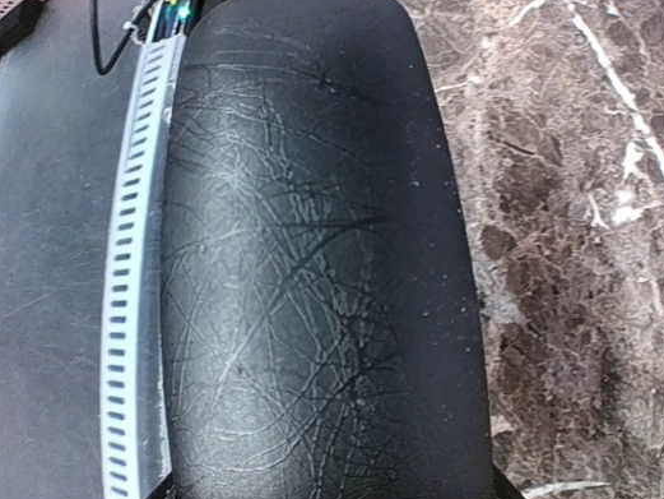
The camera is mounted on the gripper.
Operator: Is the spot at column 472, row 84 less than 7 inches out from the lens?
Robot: Nope
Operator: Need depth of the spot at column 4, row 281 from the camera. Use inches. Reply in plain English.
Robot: Its depth is about 13.6 inches.
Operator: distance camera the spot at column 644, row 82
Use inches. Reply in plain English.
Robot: That's 7.0 inches.
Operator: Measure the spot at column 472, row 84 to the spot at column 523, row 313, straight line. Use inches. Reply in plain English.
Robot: Around 4.8 inches.
